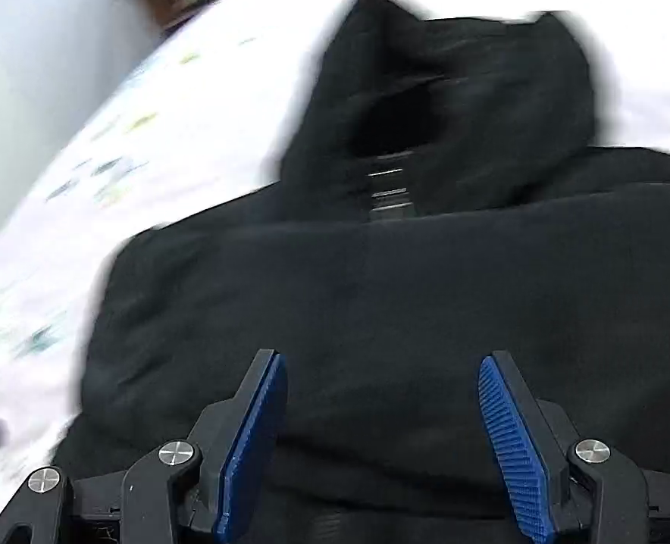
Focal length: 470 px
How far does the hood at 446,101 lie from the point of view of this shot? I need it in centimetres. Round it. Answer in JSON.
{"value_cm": 28}

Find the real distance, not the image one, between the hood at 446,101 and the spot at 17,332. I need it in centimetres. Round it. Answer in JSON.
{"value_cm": 48}

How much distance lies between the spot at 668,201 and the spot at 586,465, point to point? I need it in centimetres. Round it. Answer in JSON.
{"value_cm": 16}

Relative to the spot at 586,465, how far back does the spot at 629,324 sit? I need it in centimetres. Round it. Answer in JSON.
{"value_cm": 9}

